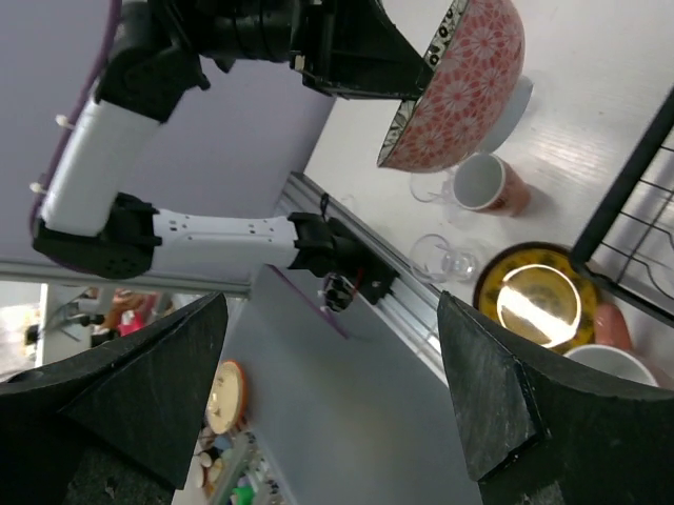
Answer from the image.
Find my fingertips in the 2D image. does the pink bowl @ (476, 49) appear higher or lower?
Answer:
higher
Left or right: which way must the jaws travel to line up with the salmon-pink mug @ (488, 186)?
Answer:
right
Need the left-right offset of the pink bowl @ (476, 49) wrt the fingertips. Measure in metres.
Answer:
right: 0.064
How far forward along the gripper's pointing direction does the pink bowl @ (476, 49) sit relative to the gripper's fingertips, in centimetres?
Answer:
10.9
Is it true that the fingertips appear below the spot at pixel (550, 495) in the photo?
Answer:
no
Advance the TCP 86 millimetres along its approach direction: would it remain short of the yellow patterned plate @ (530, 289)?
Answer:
yes
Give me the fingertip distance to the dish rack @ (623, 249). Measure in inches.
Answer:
15.7
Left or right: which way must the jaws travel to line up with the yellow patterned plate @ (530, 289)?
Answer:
right
